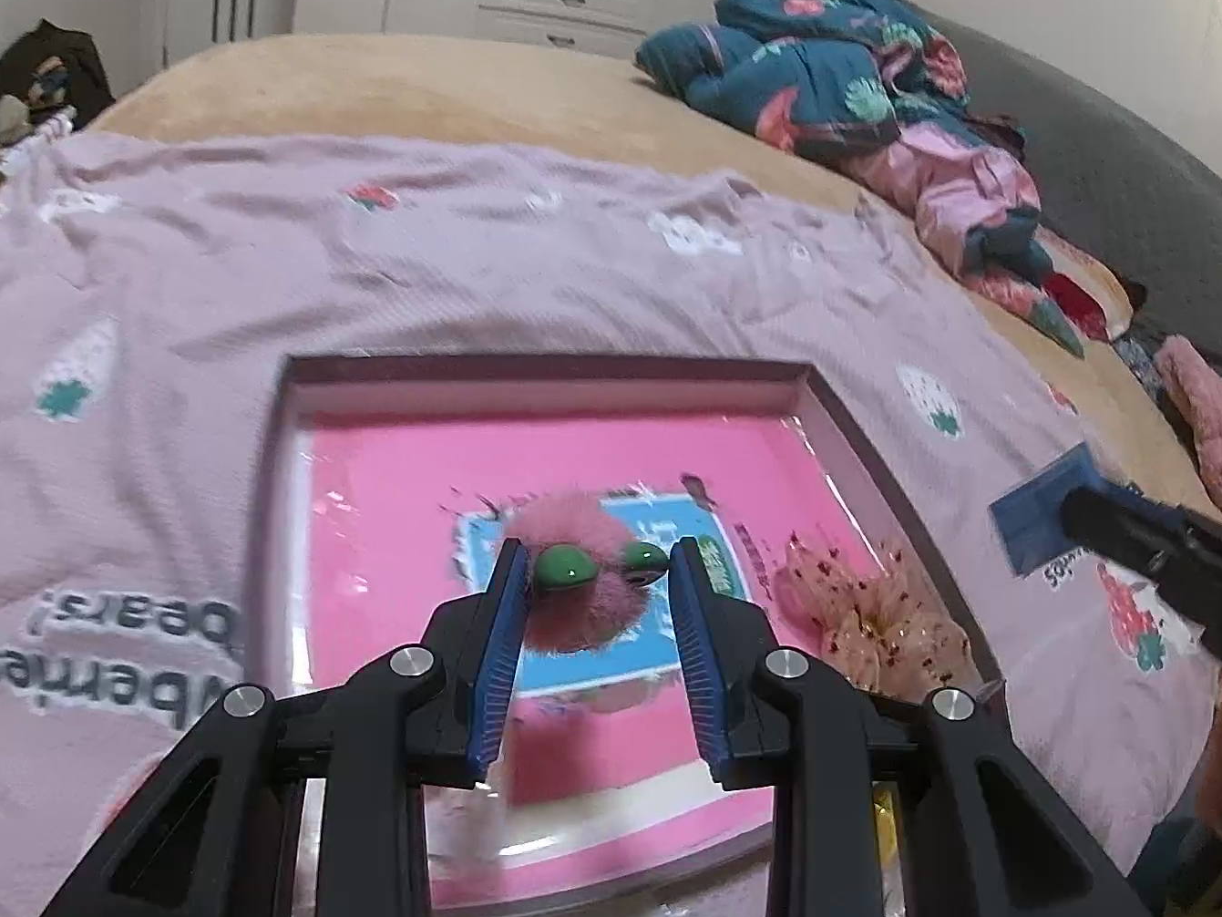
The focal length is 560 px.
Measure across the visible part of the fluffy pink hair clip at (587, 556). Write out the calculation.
Real size ≈ 3.8 cm
Endpoints: (576, 493), (604, 645)
Size in pixels = √((604 − 576)² + (645 − 493)²) = 155 px
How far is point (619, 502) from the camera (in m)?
0.265
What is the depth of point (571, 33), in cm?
209.0
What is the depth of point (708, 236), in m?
0.496
